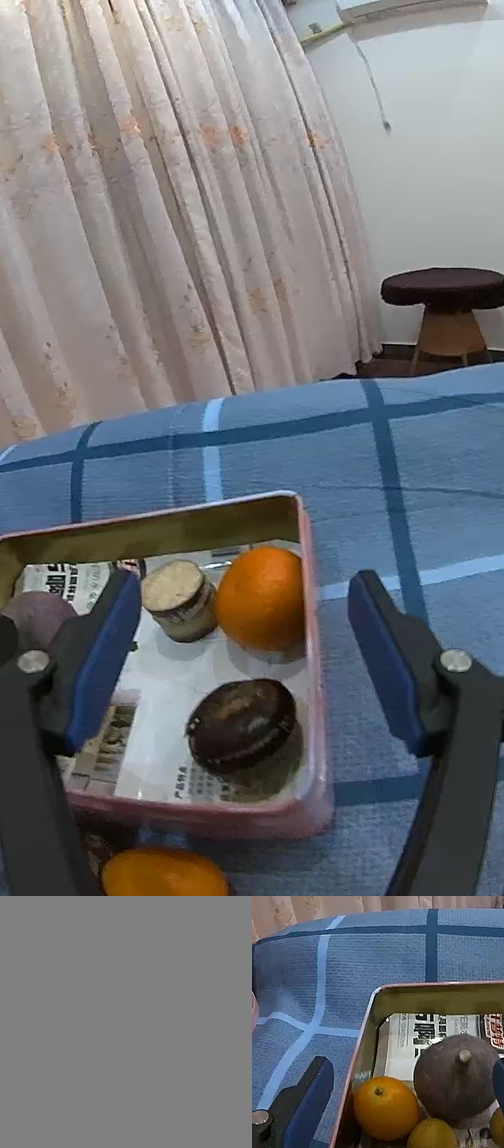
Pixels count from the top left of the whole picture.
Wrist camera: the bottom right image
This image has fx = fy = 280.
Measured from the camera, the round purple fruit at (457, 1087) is 132 mm away.
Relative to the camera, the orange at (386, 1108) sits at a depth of 129 mm.
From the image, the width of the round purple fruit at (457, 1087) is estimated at 49 mm.
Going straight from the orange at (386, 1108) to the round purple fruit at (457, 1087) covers 37 mm.
